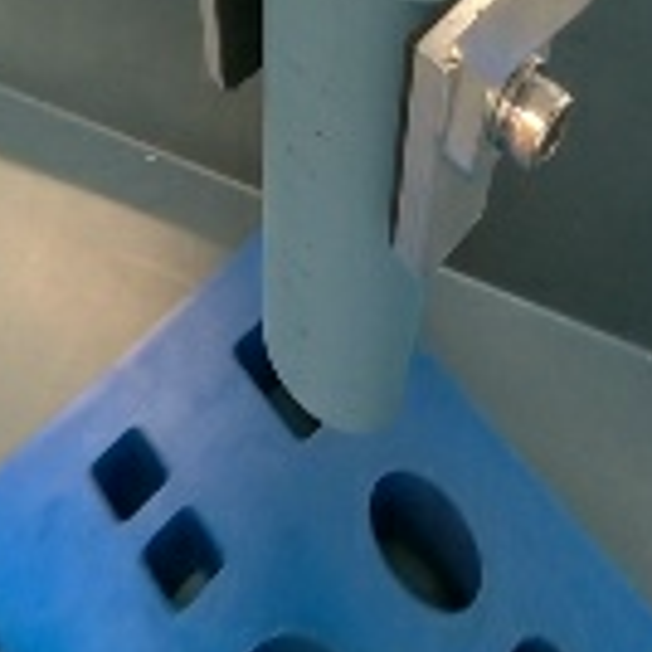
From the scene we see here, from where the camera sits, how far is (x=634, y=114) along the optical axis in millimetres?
321

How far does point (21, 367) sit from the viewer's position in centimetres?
35.4

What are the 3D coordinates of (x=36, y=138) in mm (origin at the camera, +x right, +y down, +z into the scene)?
(-161, -78, 414)

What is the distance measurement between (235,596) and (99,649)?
47 mm

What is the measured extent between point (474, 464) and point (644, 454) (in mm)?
109

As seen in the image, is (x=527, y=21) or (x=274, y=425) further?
(x=274, y=425)

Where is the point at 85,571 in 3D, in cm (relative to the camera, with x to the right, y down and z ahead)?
(-8.4, 6.4, 26.4)

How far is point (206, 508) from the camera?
27.6 centimetres

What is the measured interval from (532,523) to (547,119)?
0.637ft

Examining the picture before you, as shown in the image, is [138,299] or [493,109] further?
[138,299]

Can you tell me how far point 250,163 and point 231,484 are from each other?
160 millimetres

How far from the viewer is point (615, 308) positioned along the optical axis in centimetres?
36.9

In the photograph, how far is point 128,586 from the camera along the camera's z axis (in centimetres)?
26.3

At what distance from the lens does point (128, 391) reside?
11.58 inches

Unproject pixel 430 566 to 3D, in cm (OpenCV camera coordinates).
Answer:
(4.3, 7.5, 32.1)

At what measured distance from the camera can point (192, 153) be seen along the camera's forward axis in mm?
408

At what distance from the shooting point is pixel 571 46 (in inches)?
12.40

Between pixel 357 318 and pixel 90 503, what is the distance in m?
0.152

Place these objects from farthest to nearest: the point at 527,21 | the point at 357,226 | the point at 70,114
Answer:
the point at 70,114 > the point at 357,226 > the point at 527,21

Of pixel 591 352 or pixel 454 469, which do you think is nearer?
pixel 454 469

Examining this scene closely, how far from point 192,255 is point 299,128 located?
255 mm

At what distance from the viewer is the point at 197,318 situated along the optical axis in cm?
31.0

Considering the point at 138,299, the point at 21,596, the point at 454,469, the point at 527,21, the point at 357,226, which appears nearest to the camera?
the point at 527,21
